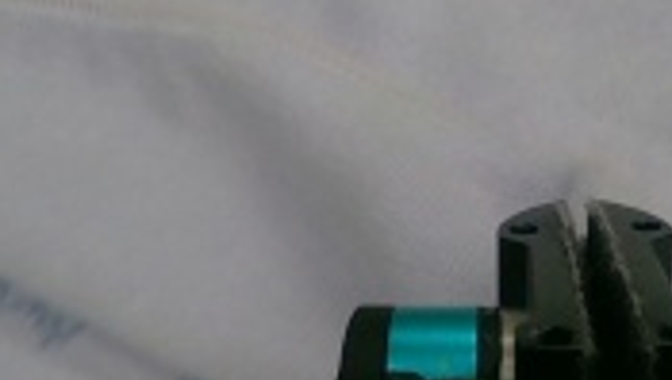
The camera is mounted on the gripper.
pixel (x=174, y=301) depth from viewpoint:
16.0 centimeters
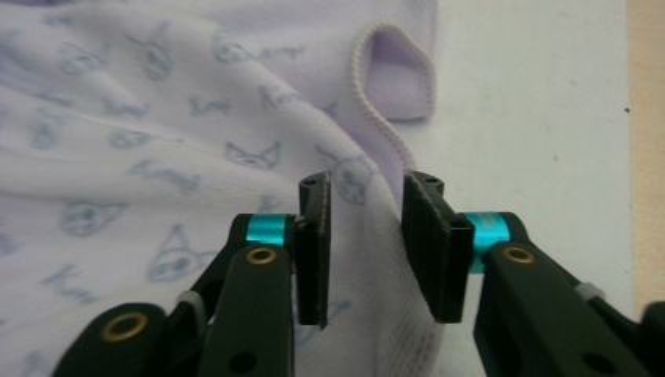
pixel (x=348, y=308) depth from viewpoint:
9.4 centimeters
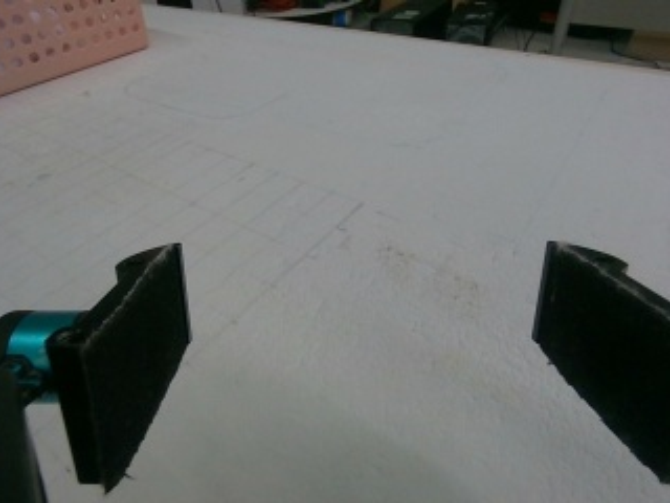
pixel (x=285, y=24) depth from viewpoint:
51.4 centimeters
